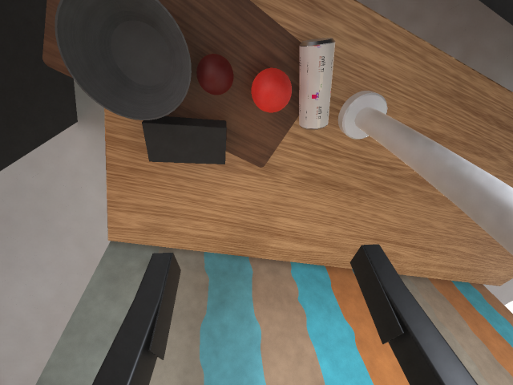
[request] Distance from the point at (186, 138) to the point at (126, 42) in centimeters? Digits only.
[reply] 15.7
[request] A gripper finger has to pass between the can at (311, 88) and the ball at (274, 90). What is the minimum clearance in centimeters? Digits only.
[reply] 1.7
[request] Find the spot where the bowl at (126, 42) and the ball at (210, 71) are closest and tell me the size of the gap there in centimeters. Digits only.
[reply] 1.7
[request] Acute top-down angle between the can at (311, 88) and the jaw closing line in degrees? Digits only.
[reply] 82
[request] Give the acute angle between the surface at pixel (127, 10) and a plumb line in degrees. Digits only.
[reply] 30
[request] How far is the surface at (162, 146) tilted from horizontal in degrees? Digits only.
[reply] 0
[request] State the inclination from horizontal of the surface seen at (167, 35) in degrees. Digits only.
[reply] 59
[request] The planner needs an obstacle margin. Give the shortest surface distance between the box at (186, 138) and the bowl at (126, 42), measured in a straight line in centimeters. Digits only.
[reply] 2.2
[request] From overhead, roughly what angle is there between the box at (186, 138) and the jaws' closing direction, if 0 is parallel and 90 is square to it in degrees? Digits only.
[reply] 6
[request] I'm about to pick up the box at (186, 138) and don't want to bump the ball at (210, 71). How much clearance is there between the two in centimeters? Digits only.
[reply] 5.0
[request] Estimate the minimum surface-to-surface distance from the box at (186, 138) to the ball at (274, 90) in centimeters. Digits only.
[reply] 6.3
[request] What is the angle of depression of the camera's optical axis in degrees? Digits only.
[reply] 53
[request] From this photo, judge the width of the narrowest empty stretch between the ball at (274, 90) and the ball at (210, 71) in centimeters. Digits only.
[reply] 3.1
